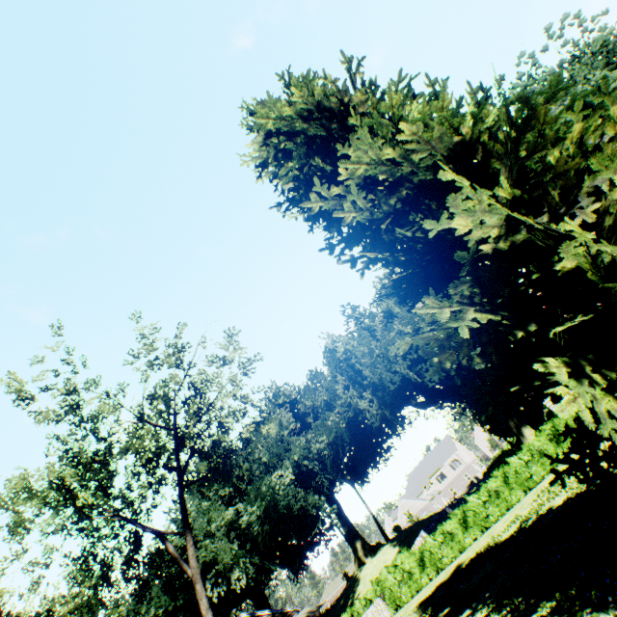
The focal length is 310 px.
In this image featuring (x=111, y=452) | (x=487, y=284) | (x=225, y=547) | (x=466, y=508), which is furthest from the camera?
(x=225, y=547)

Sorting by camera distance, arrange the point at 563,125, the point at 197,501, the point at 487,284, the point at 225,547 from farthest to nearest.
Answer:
the point at 197,501
the point at 225,547
the point at 563,125
the point at 487,284

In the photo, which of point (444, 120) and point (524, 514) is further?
point (524, 514)

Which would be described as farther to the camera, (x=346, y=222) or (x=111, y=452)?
(x=111, y=452)

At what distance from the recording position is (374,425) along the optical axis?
109ft

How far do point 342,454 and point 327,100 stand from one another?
1852 inches

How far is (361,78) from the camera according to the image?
1263cm

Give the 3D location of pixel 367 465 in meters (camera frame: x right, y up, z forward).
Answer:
(9.81, -25.93, 51.06)

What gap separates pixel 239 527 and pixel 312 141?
43.1m

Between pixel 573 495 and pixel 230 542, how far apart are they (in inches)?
1444

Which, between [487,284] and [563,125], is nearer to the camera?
[487,284]

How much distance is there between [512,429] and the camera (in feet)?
107

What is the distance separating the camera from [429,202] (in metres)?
8.46

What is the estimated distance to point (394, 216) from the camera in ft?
30.5

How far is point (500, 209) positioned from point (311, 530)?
41591mm

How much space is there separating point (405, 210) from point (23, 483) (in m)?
21.7

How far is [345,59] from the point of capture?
12.5 metres

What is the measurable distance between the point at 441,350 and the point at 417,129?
207 inches

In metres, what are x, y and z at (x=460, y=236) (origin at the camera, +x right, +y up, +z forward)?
(4.11, 1.94, 8.35)

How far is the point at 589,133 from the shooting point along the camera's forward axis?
652 centimetres

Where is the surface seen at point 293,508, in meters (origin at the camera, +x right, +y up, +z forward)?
(-1.78, -23.89, 36.84)

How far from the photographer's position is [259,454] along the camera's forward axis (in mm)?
48406

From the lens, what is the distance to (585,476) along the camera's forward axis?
6.18 meters
